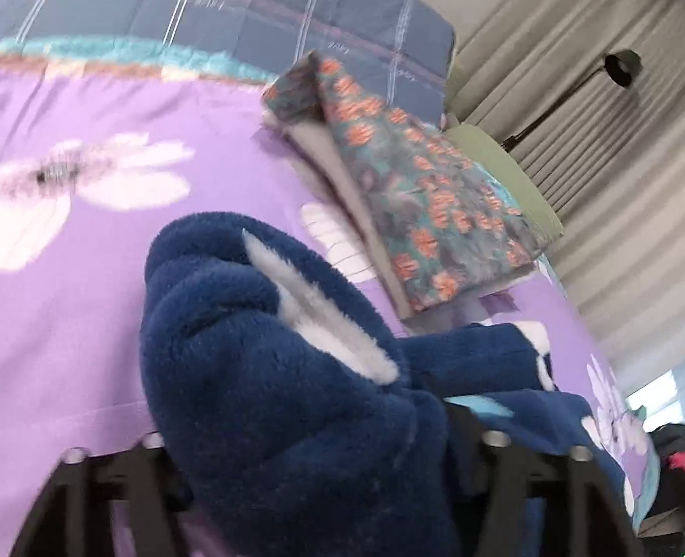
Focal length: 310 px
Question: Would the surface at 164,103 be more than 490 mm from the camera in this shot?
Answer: No

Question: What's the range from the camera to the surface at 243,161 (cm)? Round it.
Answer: ~24 cm

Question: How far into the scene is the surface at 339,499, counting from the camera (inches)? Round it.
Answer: ~2 in

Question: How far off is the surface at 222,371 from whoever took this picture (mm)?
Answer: ~63 mm

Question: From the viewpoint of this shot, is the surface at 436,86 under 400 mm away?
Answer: No

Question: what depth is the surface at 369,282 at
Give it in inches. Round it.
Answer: ~8 in

